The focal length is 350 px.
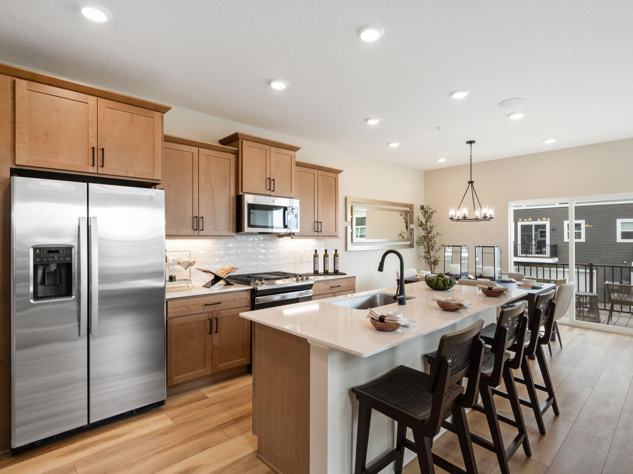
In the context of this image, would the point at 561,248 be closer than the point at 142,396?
No

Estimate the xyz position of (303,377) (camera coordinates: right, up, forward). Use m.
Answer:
(-0.07, -0.75, 1.89)

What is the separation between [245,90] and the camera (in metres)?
3.30

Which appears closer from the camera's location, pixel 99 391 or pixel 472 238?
pixel 99 391

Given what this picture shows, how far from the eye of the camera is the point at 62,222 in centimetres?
244

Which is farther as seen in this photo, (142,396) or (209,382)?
(209,382)

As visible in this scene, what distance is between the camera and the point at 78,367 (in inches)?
98.6

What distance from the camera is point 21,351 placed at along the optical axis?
90.9 inches

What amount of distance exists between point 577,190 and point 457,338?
16.9 feet

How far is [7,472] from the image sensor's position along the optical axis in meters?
2.18

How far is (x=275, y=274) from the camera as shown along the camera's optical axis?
422 cm

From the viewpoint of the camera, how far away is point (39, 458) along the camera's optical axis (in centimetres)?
232

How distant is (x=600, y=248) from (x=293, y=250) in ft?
15.1

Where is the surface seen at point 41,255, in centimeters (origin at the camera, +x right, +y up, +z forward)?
(-180, -12, 236)

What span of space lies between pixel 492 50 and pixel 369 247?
3724mm

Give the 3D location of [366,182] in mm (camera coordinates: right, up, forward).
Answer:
(851, 920, 5930)

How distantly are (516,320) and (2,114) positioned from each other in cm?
358

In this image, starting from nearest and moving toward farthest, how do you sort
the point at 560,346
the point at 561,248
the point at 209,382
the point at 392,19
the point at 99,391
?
the point at 392,19 < the point at 99,391 < the point at 209,382 < the point at 560,346 < the point at 561,248

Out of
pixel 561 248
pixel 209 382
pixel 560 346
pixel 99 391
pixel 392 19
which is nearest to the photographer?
pixel 392 19

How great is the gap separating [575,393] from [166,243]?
412cm

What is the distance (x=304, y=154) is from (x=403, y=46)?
2.65 m

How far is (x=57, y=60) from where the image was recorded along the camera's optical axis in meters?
2.78

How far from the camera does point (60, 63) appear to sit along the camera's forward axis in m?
2.84
